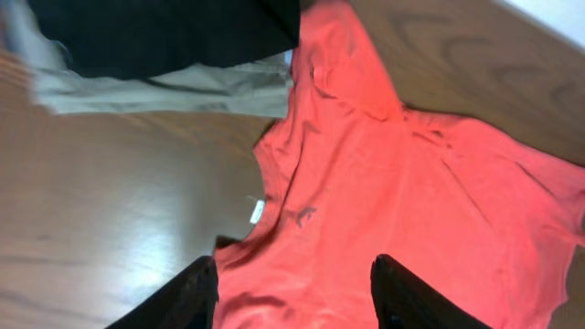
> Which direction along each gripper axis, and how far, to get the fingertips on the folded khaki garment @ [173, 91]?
Your fingertips get to the folded khaki garment @ [173, 91] if you move the hand 12.8 cm to the left, 0.4 cm up and 24.2 cm forward.
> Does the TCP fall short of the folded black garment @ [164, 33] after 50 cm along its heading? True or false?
False
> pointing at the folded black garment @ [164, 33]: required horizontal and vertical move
For the TCP to aim directly at the folded black garment @ [164, 33], the required in-plane correction is 11.8 cm to the left and 6.2 cm up.
